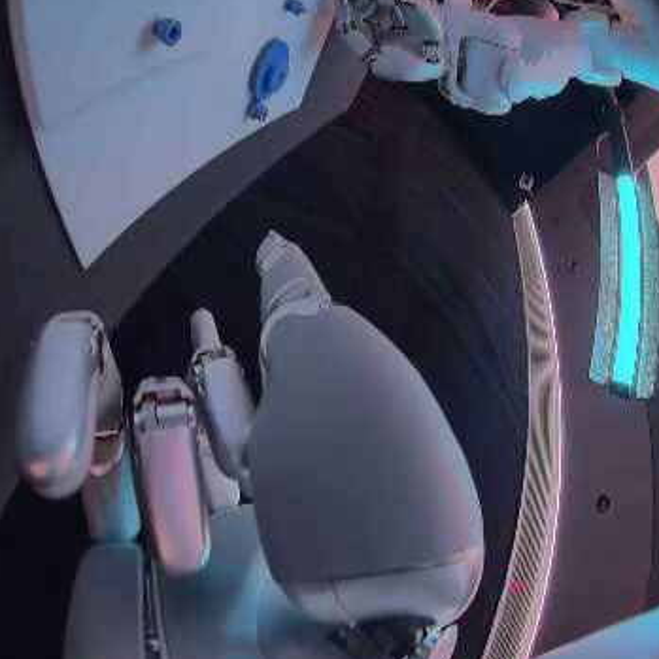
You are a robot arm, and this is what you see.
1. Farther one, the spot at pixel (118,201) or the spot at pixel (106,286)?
the spot at pixel (106,286)
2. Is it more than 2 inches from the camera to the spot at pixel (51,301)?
yes
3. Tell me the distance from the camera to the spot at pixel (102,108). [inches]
about 3.6 inches
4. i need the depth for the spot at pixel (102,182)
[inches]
about 4.9 inches
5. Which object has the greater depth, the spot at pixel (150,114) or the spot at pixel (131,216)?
the spot at pixel (131,216)
